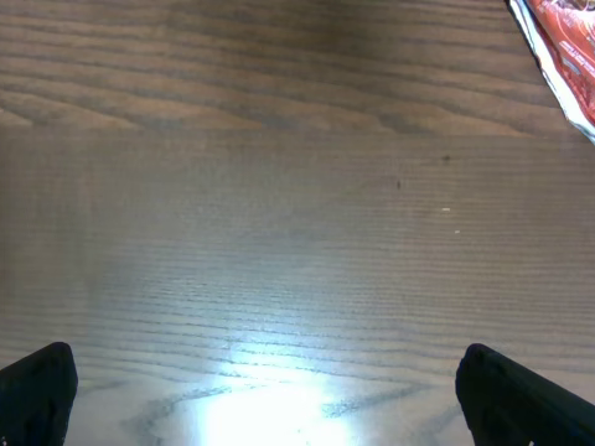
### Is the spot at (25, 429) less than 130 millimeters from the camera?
yes

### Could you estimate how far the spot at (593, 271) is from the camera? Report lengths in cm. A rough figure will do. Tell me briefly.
The estimated depth of the spot at (593, 271) from the camera is 31 centimeters.

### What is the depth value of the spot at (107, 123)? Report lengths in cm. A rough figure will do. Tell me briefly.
From the viewpoint of this photo, the spot at (107, 123) is 26 centimeters away.

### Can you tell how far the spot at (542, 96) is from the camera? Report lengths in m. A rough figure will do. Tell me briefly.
The estimated depth of the spot at (542, 96) from the camera is 0.29 meters.

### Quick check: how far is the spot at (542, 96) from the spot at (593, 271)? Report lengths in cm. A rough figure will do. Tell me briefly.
Measured in 3D, the distance from the spot at (542, 96) to the spot at (593, 271) is 13 centimeters.

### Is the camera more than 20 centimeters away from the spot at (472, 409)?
no

